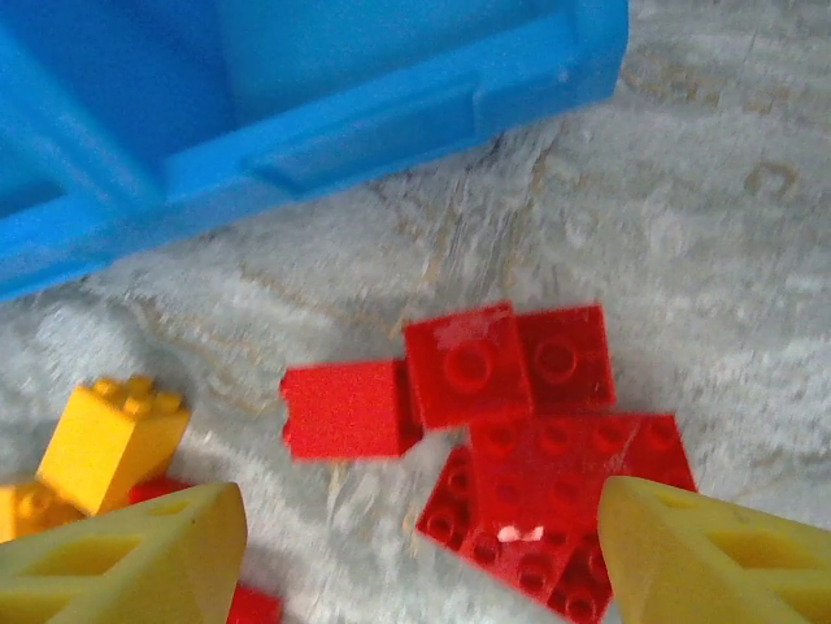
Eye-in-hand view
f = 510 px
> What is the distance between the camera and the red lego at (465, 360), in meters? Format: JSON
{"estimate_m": 0.15}
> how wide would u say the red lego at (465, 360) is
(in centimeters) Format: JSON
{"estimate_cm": 3}
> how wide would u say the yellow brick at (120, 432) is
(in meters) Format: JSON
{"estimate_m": 0.04}
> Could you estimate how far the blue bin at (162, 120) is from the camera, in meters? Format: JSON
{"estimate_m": 0.17}
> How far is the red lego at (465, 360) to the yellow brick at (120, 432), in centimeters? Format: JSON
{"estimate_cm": 13}
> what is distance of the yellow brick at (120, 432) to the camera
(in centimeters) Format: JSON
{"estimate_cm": 19}
